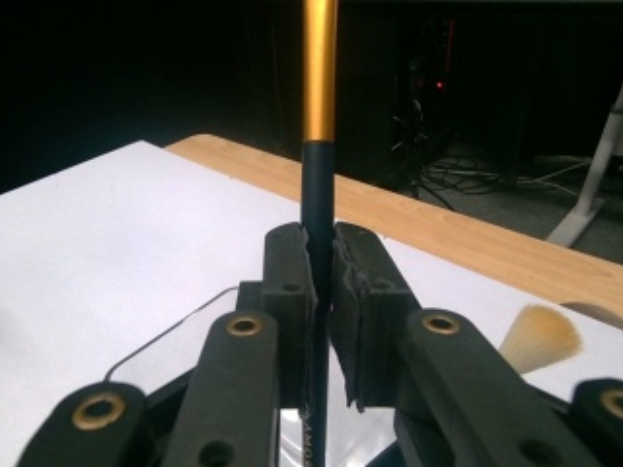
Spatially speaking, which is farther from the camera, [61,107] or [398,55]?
[398,55]

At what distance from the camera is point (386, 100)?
1512mm

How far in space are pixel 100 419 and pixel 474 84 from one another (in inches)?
71.99

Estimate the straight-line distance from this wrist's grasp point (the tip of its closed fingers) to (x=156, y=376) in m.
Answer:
0.190

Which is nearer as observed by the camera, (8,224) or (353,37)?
(8,224)

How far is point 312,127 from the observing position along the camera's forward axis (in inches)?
3.53

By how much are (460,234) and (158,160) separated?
36.5 cm

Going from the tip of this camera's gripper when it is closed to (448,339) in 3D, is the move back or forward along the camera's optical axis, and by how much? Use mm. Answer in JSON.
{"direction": "back", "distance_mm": 46}

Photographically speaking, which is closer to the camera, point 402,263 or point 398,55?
point 402,263

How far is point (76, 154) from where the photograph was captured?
97.5cm

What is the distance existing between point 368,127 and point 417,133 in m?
0.300

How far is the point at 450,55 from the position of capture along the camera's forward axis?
1818 mm

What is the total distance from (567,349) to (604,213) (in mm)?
1570

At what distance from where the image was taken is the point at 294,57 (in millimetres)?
1363

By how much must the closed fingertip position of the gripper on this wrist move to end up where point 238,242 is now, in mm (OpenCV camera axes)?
(-66, 1, 257)

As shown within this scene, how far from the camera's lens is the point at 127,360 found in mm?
266

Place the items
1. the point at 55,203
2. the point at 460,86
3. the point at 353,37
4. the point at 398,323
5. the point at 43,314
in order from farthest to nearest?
the point at 460,86
the point at 353,37
the point at 55,203
the point at 43,314
the point at 398,323

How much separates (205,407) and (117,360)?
25.0cm

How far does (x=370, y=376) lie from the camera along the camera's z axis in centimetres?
7.8

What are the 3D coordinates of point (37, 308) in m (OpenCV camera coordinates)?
(-0.209, 0.057, 0.308)

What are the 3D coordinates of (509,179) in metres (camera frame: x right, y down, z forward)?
(0.755, -0.206, 1.679)

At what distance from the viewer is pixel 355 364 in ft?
0.259

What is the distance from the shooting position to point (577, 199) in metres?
1.640

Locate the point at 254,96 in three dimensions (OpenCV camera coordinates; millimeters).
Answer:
(-197, -467, 1427)

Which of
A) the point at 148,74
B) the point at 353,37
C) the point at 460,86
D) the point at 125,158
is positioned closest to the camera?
the point at 125,158

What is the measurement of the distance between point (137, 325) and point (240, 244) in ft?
0.370

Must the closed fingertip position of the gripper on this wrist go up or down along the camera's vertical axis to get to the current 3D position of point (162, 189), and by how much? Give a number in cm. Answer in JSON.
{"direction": "up", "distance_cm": 5.5}
